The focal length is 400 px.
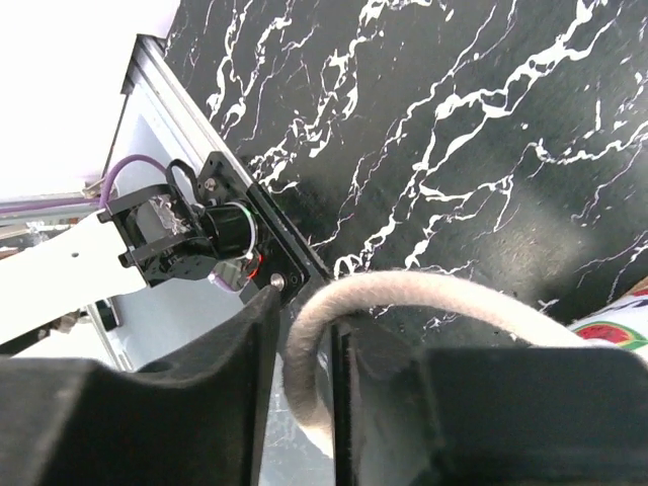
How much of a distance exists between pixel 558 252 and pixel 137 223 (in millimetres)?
328

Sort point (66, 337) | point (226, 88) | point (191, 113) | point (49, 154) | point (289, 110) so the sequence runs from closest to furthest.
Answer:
point (289, 110), point (226, 88), point (191, 113), point (49, 154), point (66, 337)

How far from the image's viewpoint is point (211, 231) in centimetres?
39.3

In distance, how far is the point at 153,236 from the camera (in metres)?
0.341

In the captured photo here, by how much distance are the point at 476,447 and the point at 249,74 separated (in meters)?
0.446

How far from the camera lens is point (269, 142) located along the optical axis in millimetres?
418

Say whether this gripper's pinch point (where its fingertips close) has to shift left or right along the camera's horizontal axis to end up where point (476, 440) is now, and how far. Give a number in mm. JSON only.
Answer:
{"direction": "right", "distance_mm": 20}

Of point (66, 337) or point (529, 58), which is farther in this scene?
point (66, 337)

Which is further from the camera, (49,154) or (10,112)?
(49,154)

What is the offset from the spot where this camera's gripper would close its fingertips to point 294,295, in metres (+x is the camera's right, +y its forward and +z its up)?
(-0.025, 0.283, -0.036)

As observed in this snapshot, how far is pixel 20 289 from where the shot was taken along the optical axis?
30.0cm

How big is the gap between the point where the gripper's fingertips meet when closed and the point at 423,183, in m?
0.202

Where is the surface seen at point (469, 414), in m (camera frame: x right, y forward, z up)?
(0.012, 0.033, -0.014)

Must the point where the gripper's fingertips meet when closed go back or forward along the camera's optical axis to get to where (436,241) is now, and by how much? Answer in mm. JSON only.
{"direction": "forward", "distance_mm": 171}

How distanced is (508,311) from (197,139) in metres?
0.459

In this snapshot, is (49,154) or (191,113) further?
(49,154)

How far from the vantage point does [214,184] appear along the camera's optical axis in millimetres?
480

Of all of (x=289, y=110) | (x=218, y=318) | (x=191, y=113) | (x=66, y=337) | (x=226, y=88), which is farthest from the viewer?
(x=66, y=337)

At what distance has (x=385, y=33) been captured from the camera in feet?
1.042

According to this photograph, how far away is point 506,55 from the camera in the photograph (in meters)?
0.266

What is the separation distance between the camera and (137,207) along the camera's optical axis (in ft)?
1.130

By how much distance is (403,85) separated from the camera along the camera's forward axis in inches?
12.41

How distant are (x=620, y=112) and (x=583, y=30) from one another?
55 millimetres

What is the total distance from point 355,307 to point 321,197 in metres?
0.280

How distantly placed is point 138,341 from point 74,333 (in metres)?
0.744

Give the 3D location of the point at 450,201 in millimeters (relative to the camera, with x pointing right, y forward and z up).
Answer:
(97, 308, 35)

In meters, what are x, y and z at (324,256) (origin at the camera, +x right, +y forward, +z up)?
(0.000, 0.398, -0.010)
